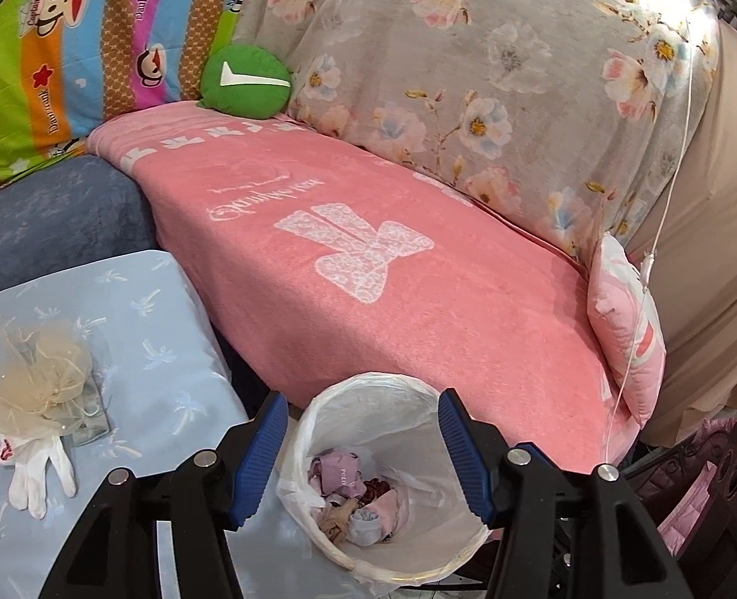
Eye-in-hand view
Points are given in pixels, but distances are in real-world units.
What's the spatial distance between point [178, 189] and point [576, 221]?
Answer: 99.2 centimetres.
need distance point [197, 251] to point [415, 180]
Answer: 63.2 centimetres.
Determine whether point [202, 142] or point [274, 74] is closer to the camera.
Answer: Point [202, 142].
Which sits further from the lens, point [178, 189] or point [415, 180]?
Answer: Point [415, 180].
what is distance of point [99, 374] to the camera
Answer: 25.9 centimetres.
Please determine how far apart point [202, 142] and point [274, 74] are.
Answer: 50.4 centimetres.
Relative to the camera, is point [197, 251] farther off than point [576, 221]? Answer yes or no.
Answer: No.
